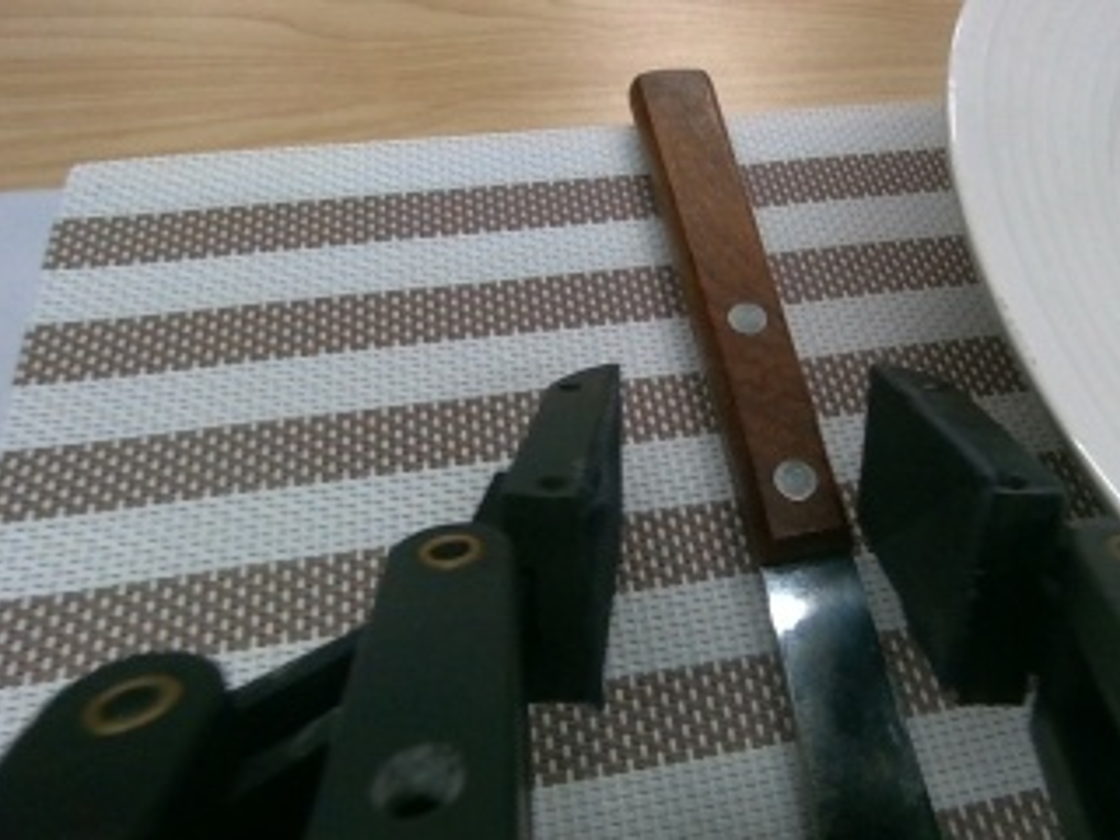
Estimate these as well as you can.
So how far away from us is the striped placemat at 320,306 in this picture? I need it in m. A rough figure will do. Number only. 0.13
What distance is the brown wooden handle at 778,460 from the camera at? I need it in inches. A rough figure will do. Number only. 4
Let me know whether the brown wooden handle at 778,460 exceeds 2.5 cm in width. no
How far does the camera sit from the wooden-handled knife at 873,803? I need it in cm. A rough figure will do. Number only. 9
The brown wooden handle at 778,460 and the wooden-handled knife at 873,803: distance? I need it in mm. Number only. 44
